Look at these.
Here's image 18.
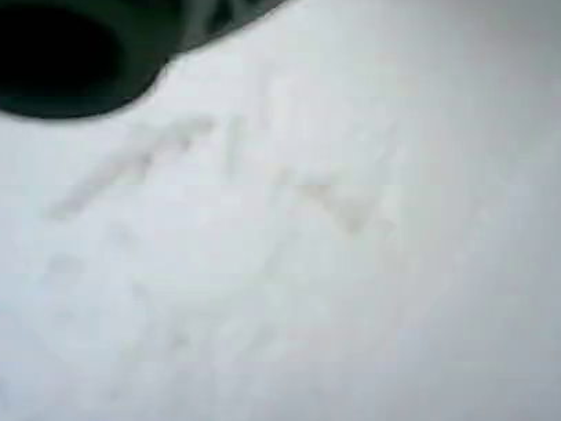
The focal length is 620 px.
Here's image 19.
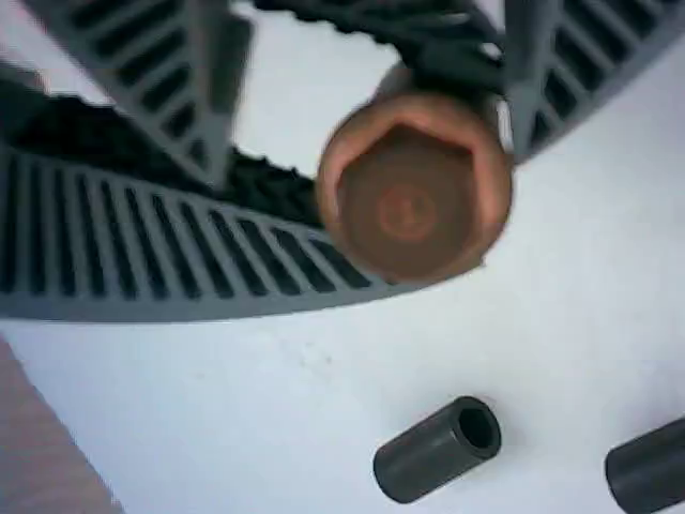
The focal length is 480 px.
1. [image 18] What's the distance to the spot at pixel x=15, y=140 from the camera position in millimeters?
Roughly 212 mm.
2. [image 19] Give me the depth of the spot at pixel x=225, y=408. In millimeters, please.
Roughly 187 mm.
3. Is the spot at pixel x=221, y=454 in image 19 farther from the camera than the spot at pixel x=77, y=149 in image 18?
No.
